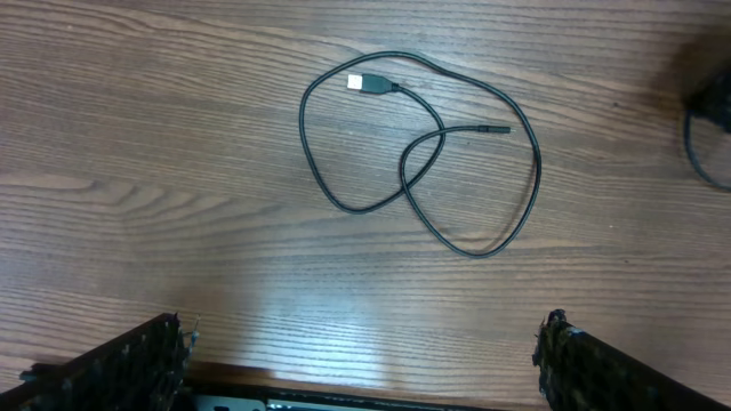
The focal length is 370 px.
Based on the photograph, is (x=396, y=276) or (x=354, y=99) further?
(x=396, y=276)

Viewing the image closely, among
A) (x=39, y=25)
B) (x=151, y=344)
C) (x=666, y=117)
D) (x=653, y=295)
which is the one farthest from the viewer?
(x=653, y=295)

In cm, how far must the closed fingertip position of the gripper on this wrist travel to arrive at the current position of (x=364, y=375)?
34.8

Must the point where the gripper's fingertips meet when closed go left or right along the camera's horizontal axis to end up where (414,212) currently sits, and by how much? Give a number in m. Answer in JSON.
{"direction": "right", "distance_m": 0.049}

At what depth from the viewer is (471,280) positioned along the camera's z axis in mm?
392

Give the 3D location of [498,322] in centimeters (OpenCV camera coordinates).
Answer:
(14.3, 12.6, 40.2)

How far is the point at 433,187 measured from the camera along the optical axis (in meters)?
0.372

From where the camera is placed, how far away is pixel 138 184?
36.3 cm

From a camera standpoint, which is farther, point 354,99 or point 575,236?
point 575,236

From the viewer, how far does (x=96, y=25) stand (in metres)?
0.335

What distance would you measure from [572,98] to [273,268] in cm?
34.3

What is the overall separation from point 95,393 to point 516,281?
39.1 cm

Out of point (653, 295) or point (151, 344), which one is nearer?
point (151, 344)

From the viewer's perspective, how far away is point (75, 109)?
1.141 feet

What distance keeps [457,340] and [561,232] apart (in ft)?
0.524

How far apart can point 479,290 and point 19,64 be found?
1.623 feet

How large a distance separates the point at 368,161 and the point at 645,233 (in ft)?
0.993

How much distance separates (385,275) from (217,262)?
174mm

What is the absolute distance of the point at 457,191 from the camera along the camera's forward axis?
1.226 feet

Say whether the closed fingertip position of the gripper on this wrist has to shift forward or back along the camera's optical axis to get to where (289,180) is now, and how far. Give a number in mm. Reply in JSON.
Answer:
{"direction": "forward", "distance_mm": 271}

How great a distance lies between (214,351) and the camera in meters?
0.398

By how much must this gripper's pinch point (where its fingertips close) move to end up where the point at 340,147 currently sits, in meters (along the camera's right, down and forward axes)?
(-0.024, -0.091, 0.267)

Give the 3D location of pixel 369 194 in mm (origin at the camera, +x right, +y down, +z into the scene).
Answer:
(3, -12, 372)

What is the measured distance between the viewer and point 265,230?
37.5 cm

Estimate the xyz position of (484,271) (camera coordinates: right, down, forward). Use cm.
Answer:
(12.4, 6.8, 39.0)

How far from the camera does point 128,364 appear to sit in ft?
0.246

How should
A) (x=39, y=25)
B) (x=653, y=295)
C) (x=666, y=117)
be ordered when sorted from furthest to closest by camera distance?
(x=653, y=295)
(x=666, y=117)
(x=39, y=25)
